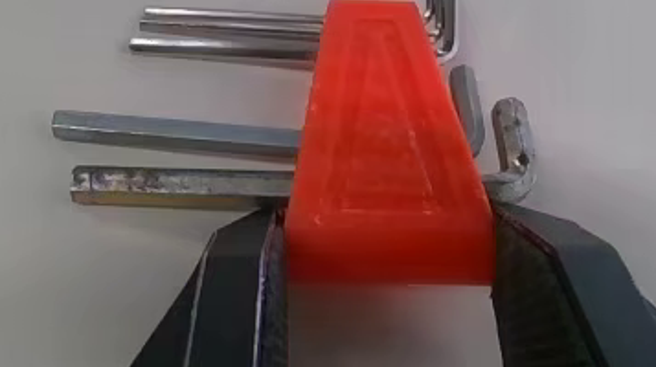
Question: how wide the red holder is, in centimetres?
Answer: 2.2

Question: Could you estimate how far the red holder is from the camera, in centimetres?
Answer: 9.7

